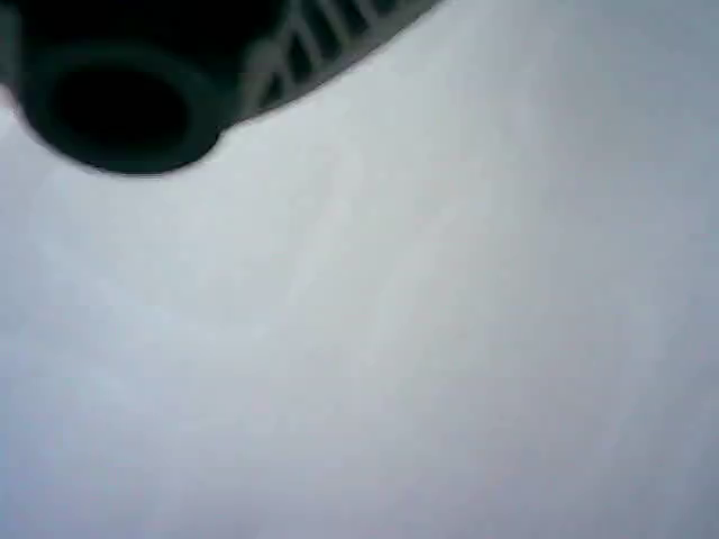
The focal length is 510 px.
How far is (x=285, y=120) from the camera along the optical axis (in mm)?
215

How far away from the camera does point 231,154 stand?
0.218 m

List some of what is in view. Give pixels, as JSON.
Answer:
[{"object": "sleeve", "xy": [119, 107]}]

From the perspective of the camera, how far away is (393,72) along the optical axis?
0.698ft

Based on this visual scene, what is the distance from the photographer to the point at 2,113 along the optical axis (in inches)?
8.31
